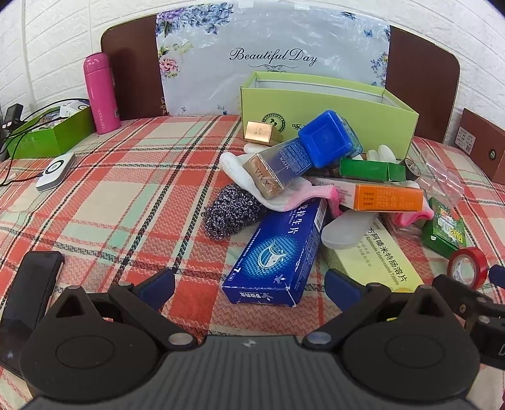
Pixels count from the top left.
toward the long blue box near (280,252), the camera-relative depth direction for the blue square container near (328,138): closer
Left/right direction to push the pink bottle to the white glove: right.
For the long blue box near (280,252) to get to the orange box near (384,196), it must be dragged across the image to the right.
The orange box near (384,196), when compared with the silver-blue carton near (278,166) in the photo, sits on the right.
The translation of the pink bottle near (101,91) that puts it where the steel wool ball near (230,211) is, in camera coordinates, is 0.318 m to the right, 0.273 m down and 0.196 m back.
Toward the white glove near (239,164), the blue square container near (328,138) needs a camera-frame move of 0.099 m to the left, 0.042 m down and 0.043 m back.
